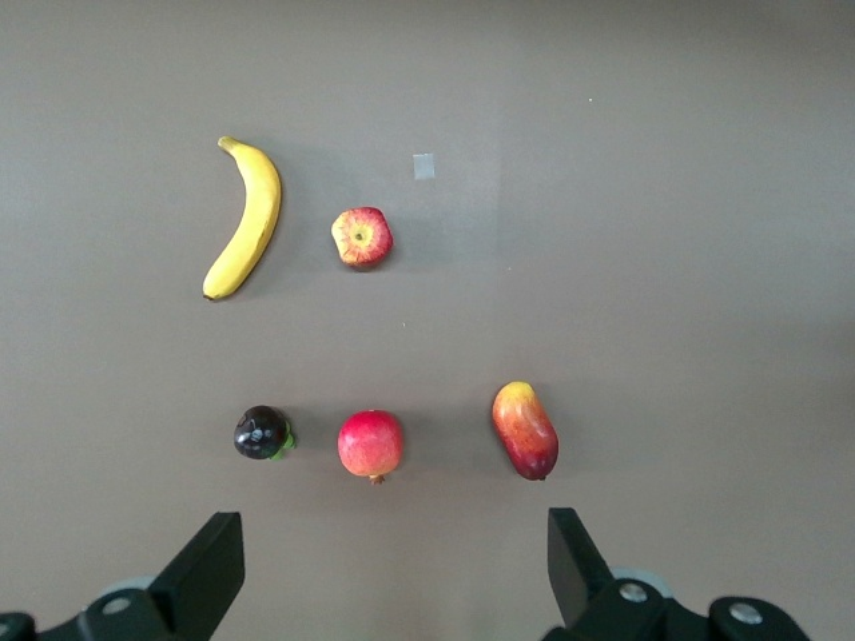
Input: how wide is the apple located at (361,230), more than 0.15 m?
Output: Nope.
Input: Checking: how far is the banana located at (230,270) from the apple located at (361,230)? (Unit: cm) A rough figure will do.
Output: 16 cm.
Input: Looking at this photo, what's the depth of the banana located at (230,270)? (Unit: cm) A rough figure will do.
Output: 60 cm.
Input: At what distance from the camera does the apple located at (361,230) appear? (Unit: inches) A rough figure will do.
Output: 22 in.
